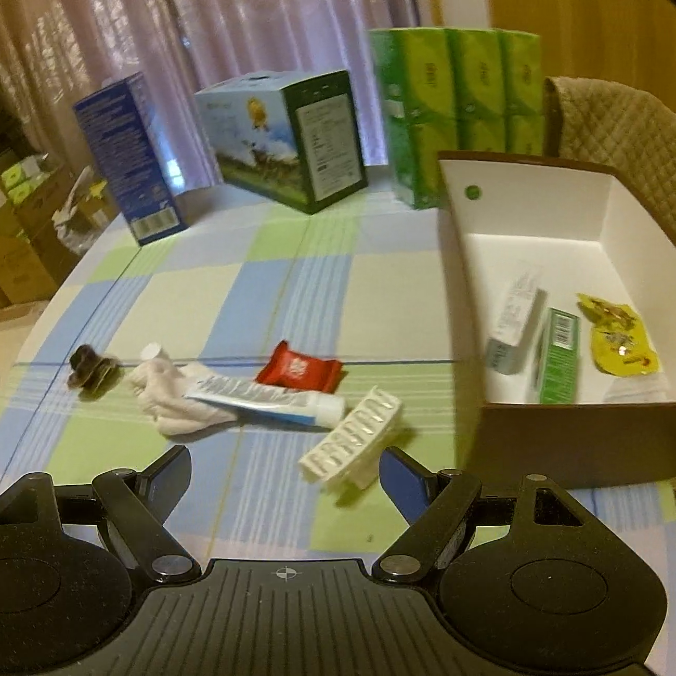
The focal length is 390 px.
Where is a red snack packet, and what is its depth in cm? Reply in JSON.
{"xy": [290, 369], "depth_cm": 34.7}
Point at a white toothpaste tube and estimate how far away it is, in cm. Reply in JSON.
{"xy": [316, 409], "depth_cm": 30.9}
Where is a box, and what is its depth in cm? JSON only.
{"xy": [282, 132], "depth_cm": 47.2}
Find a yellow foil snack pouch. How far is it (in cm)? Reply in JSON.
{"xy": [620, 348], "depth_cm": 27.6}
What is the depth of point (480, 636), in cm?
3.9
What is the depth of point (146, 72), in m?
1.185
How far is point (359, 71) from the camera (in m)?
1.107
